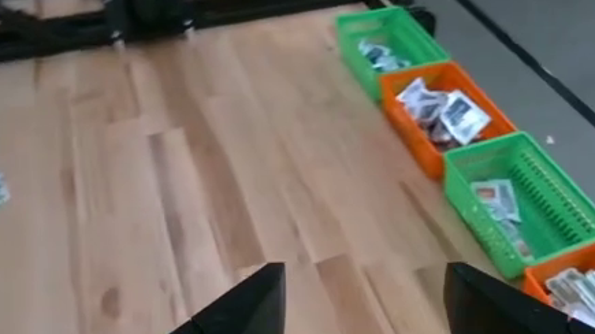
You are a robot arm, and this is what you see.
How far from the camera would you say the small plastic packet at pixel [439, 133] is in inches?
~20.8 inches
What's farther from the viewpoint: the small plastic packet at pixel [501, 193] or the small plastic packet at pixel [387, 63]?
the small plastic packet at pixel [387, 63]
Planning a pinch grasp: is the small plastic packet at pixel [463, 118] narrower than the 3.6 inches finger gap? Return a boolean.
true
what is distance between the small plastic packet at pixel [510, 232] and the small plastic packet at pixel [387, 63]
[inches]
~12.6 inches
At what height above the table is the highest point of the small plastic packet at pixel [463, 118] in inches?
~2.5 inches
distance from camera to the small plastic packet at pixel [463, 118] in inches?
~20.8 inches
